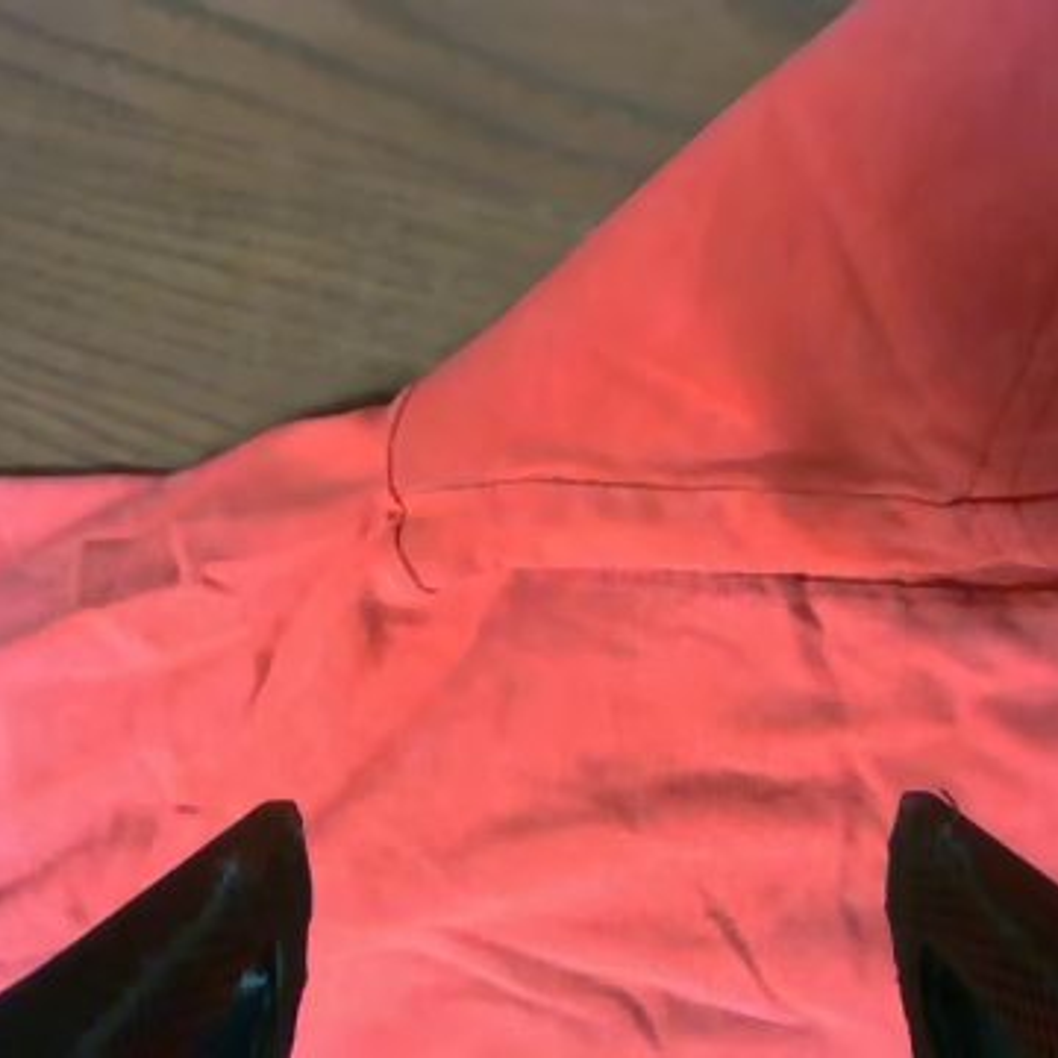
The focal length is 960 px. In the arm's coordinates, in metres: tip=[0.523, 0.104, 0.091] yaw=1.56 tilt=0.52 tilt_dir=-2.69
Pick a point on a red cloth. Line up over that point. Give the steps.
Red cloth: at (974, 471)
Going straight down, the gripper lands at: (713, 721)
Error right in the image ≈ 0.046 m
Error up in the image ≈ 0.045 m
Image right, in the arm's axes = (cos(yaw), sin(yaw)) = (cos(1.56), sin(1.56)) = (0.011, 1.000)
Image up, in the arm's axes = (-sin(yaw), cos(yaw)) = (-1.000, 0.011)
Move = error right × image right + error up × image up = 0.046 × (0.011, 1.000) + 0.045 × (-1.000, 0.011) = (-0.044, 0.046) m
New position = tip + move = (0.523, 0.104) + (-0.044, 0.046) = (0.479, 0.150) m
Distance to move = √((-0.044)² + 0.046²) = 0.064 m
Lined up before the move (within 0.02 m)? 0.064 ≥ 0.02, so no
